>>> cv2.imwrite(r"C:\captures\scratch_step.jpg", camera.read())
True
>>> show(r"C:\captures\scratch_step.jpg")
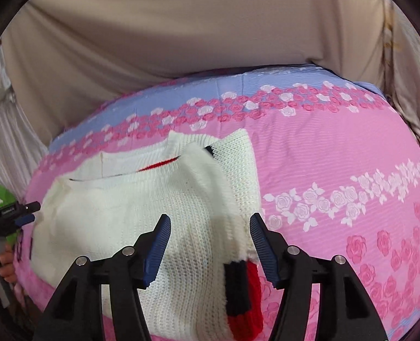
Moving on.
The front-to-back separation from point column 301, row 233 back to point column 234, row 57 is 27.3 centimetres.
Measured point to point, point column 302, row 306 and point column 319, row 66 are 63.1 centimetres apart.
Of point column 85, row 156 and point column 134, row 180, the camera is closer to point column 134, row 180.
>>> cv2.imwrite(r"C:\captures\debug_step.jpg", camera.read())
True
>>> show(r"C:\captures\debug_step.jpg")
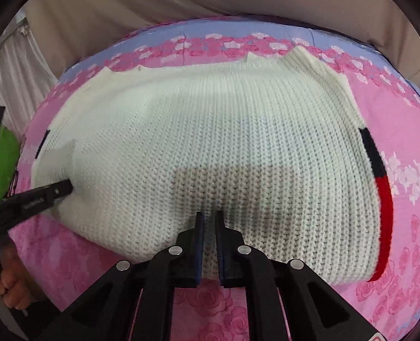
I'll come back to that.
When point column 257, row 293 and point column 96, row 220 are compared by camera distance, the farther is point column 96, row 220.
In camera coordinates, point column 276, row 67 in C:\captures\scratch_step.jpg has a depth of 45.4 centimetres.
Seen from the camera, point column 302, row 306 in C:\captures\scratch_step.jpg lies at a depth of 3.9 centimetres.
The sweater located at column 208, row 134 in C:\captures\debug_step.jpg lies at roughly 12.9 centimetres from the camera.
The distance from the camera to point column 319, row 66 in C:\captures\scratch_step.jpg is 39.7 centimetres.
